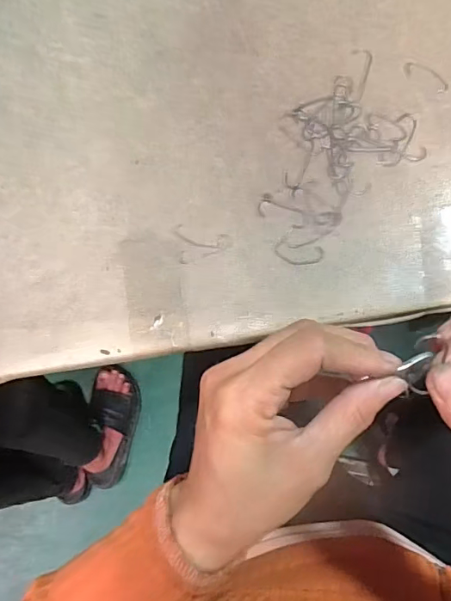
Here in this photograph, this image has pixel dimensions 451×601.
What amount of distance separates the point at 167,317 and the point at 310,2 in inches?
10.97

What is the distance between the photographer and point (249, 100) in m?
0.40

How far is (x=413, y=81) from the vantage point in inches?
15.22

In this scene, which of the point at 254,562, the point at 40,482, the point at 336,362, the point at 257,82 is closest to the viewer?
the point at 336,362

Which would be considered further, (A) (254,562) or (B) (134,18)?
(B) (134,18)

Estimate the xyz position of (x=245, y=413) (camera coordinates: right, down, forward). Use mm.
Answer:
(8, 45, 193)

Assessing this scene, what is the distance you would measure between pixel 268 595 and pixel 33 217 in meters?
0.33

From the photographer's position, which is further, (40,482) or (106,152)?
(40,482)

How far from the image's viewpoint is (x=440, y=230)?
36.1 cm

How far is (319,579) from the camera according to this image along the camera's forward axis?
0.32 meters

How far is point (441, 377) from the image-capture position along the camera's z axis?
0.659 feet

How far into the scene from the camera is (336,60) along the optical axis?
0.40 meters

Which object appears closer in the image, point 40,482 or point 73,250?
point 73,250

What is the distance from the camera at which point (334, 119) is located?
1.285ft

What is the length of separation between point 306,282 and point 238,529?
0.699ft

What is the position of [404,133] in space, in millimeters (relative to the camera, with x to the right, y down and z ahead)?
(141, -130, 382)

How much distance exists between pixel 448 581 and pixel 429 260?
231mm

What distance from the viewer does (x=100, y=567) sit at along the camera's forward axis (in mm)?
239

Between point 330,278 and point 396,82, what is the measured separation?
16.5cm

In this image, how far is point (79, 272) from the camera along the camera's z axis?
402 mm

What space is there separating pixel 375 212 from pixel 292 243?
69 mm

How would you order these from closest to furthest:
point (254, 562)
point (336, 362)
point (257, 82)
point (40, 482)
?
1. point (336, 362)
2. point (254, 562)
3. point (257, 82)
4. point (40, 482)

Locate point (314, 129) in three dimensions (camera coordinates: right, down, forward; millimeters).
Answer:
(71, -135, 393)
